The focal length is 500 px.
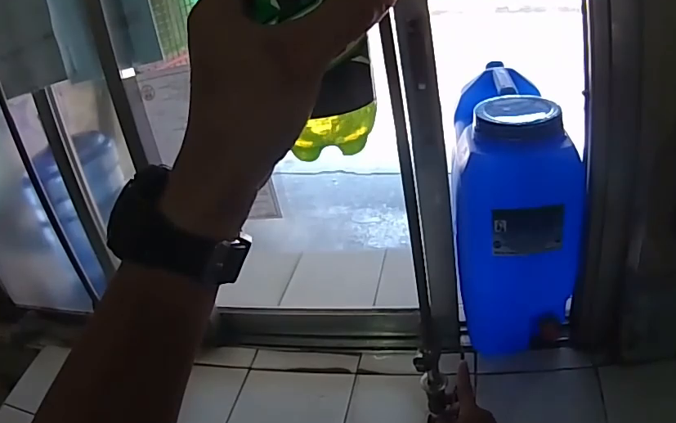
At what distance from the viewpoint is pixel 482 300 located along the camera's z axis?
2.394ft

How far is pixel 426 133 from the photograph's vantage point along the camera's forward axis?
0.69 m

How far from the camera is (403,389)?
0.79 meters

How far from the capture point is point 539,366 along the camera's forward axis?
0.77 meters

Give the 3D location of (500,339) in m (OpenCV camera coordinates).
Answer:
(0.257, 0.205, 0.753)

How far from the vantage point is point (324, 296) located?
3.395ft

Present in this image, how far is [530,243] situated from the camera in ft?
2.13

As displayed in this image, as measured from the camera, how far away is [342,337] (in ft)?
2.96

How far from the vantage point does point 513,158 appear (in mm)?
615

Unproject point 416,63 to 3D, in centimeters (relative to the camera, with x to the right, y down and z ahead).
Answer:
(10.1, -19.4, 63.4)

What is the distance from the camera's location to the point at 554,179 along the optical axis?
0.62 meters
